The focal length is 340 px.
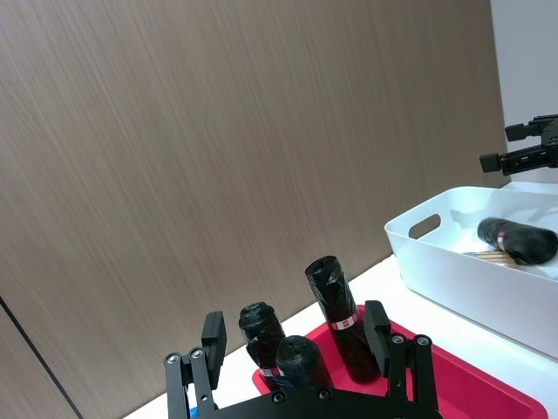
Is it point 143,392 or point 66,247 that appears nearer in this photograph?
point 66,247

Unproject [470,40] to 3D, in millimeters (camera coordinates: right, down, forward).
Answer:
(402, -347, 720)

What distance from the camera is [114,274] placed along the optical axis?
1.573ft

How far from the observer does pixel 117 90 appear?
1.493 feet

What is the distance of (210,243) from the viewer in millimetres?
535

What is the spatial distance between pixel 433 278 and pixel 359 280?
17.7 cm

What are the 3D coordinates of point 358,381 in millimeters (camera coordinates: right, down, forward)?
(97, 220, 424)

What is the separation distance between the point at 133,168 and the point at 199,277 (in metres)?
0.189

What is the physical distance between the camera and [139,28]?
18.01 inches

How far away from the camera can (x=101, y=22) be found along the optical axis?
438 millimetres

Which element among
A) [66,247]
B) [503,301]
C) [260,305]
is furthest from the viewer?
[66,247]

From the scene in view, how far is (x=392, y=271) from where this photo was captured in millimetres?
643

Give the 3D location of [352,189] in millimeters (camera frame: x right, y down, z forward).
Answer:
(134, -28, 640)

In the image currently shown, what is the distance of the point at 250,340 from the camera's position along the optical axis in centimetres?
35.9

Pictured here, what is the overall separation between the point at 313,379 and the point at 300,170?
37.0 cm

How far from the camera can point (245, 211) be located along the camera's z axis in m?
0.554

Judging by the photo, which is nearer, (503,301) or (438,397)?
(438,397)

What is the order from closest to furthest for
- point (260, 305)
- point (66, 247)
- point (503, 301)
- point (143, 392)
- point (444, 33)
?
point (260, 305) < point (503, 301) < point (66, 247) < point (143, 392) < point (444, 33)

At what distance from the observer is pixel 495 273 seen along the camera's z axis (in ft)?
1.305

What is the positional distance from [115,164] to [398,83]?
0.518m

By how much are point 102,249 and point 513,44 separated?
87.5 cm

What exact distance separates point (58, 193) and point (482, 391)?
0.526 m
